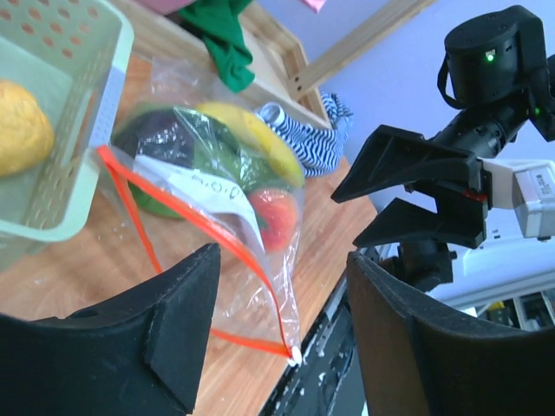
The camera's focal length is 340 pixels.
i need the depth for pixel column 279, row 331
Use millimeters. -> 378 mm
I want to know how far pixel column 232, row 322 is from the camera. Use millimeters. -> 333 mm
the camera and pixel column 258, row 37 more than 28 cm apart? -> Yep
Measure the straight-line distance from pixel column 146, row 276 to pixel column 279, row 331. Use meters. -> 0.166 m
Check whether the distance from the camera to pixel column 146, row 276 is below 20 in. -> Yep
